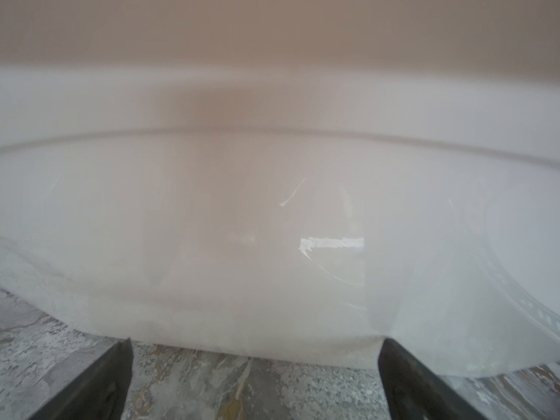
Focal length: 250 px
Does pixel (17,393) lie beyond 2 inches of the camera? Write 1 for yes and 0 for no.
1
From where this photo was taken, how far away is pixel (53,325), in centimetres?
14.9 centimetres from the camera.
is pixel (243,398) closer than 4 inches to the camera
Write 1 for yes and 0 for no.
0
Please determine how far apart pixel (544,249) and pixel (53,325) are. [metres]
That's roughly 0.233 metres.
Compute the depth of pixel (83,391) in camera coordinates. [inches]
Close to 2.6 inches.
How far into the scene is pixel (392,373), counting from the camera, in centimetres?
It's 9.1 centimetres away.
